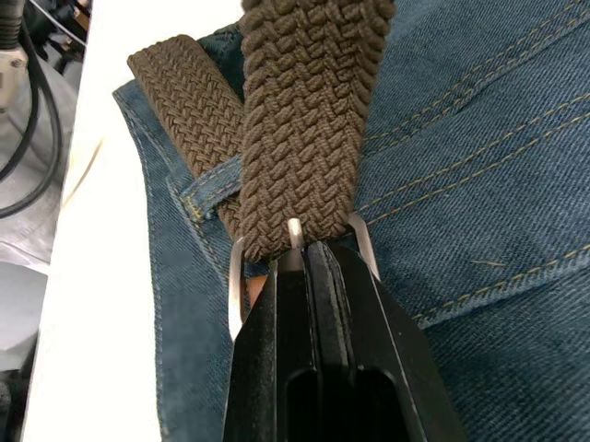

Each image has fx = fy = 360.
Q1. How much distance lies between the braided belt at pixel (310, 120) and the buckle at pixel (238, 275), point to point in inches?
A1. 1.7 inches.

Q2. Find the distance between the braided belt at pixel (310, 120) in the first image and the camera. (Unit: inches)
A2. 3.5 inches.

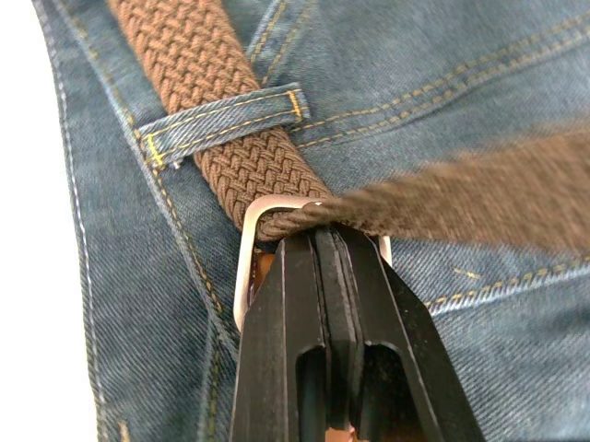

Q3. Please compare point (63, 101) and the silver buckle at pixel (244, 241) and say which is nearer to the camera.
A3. The silver buckle at pixel (244, 241).

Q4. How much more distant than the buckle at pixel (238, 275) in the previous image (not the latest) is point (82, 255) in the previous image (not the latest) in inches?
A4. 3.8 inches.

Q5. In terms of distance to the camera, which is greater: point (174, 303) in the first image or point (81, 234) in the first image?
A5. Point (81, 234) in the first image.

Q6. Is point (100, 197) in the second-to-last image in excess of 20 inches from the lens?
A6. No.

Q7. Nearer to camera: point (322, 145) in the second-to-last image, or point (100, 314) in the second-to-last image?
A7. Point (322, 145) in the second-to-last image.

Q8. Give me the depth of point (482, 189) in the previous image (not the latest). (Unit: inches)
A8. 3.8 inches.

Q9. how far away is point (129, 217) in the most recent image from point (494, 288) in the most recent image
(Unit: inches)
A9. 4.4 inches.

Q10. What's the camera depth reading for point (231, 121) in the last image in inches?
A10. 4.3 inches.

